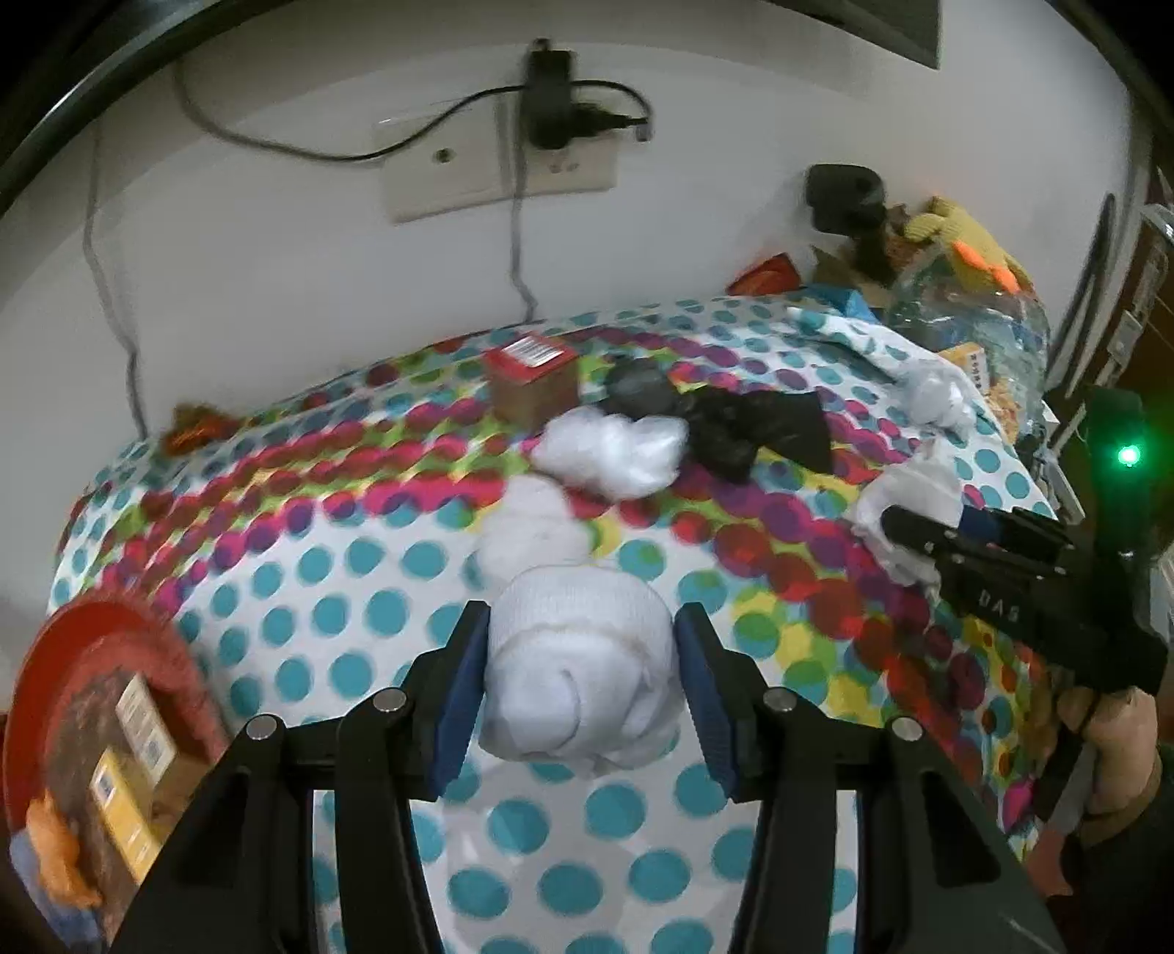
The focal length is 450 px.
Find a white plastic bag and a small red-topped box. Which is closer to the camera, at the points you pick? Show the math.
White plastic bag: at (613, 448), depth: about 22.6 cm
Small red-topped box: at (531, 382), depth: about 24.9 cm
Compare the depths: 22.6 < 24.9
Closer to the camera: white plastic bag
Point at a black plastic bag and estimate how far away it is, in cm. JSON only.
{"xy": [734, 430], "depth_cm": 24.3}
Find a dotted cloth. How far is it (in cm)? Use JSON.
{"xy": [330, 557], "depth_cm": 22.4}
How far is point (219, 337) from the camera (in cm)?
25.7
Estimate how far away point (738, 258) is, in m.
0.387
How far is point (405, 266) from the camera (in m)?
0.293
